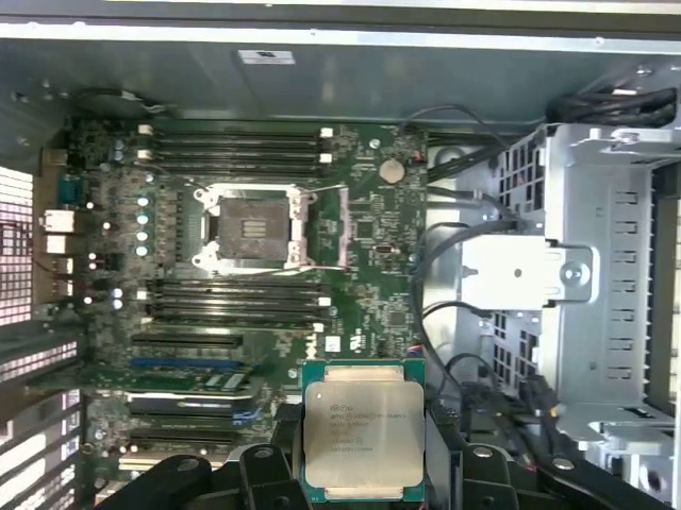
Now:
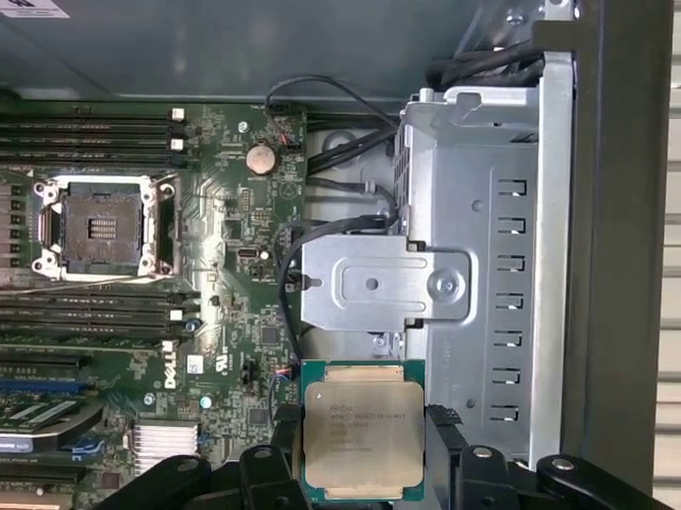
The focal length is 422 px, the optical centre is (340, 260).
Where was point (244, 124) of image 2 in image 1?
[376, 141]
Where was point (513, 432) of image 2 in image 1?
[625, 389]
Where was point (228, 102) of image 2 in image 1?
[361, 122]
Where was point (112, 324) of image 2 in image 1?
[261, 310]
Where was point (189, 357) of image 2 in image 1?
[327, 338]
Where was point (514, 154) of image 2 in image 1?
[628, 172]
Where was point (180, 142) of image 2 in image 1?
[328, 157]
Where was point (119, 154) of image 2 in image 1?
[268, 165]
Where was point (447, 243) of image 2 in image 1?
[575, 241]
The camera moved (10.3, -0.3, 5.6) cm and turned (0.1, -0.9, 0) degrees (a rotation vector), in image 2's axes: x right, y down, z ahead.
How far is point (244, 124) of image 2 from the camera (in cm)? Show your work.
In image 1: (376, 141)
Lens distortion: small
Without the rotation = (376, 141) rotated by (-0.1, 0.9, 0) degrees = (383, 142)
Parallax in x = 383 − 244 = 139 px
Pixels from centre = 383 − 340 = 43 px
Depth = (focal length × move right − pixels from centre × move ahead) / parallax = (422 × 10.3 − 43 × 5.6) / 139 = (4346.6 − 240.8) / 139 = 4105.8 / 139 = 29.5 cm
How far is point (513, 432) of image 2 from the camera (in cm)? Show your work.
In image 1: (625, 389)
Lens distortion: small
Without the rotation = (625, 389) rotated by (-0.1, 0.9, 0) degrees = (635, 391)
Parallax in x = 635 − 513 = 122 px
Pixels from centre = 635 − 340 = 295 px
Depth = (focal length × move right − pixels from centre × move ahead) / parallax = (422 × 10.3 − 295 × 5.6) / 122 = (4346.6 − 1652) / 122 = 2694.6 / 122 = 22.1 cm
